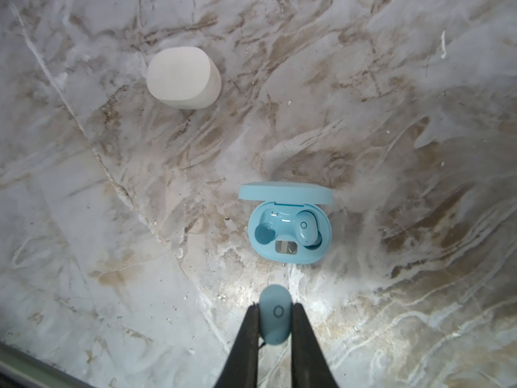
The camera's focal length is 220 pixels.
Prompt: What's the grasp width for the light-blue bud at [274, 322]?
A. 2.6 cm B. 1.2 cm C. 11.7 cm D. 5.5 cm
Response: B

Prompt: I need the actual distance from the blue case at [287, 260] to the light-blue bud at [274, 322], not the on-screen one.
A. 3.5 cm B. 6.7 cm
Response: B

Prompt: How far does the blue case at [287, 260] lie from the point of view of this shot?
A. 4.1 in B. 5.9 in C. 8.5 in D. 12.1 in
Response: B

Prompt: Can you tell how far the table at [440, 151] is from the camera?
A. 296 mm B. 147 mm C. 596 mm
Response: B

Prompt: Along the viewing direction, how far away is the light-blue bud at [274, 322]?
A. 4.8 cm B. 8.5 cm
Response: B

